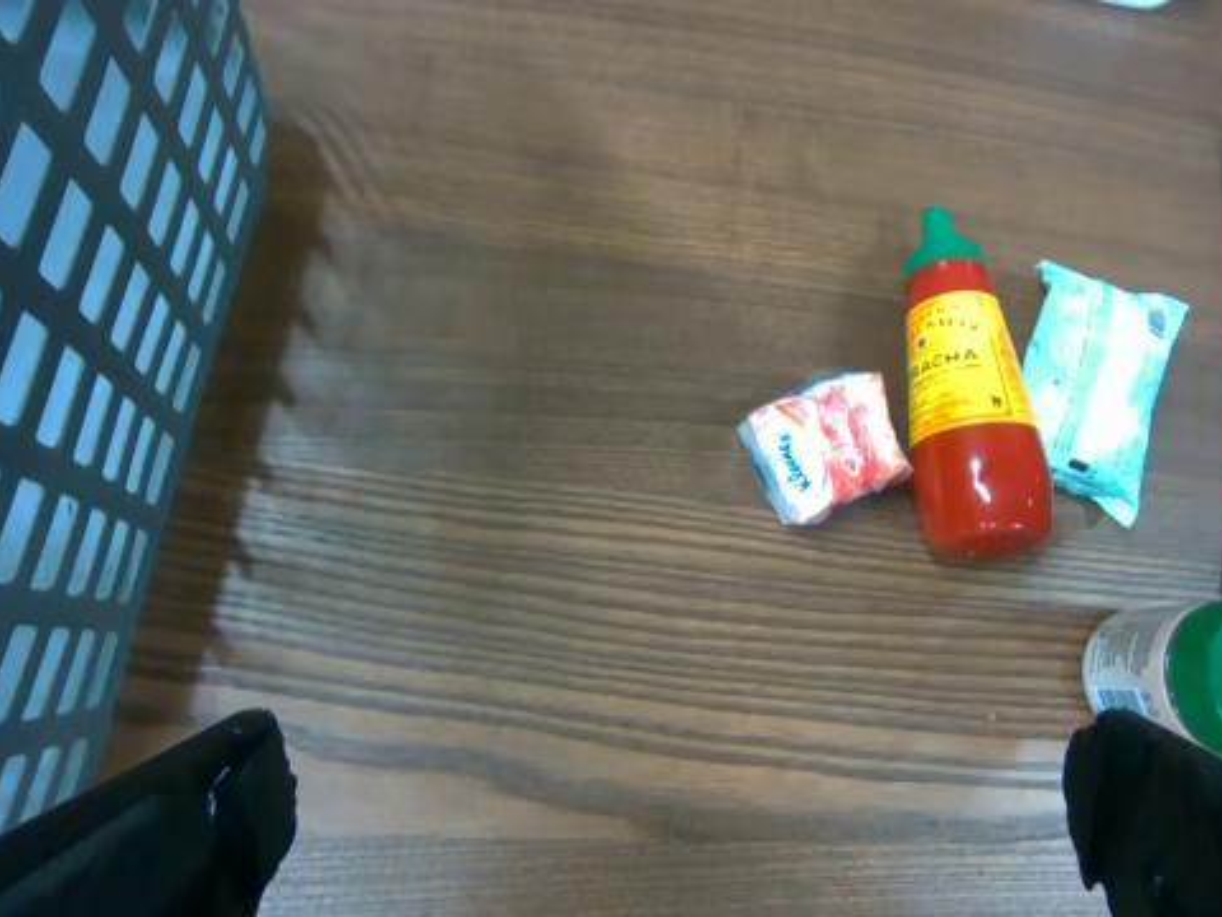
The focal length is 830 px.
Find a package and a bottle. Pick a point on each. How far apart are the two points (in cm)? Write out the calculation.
Package: pixel (1106, 329), depth: about 41.7 cm
Bottle: pixel (976, 441), depth: about 36.4 cm
Offset across the image: about 10.3 cm
Depth offset = 41.7 - 36.4 = 5.3 cm
Distance = sqrt(offset across the image^2 + depth offset^2) = sqrt(10.3^2 + 5.3^2) = 11.6 cm
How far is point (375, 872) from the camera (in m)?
0.329
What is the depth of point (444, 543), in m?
0.364
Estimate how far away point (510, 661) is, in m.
0.358
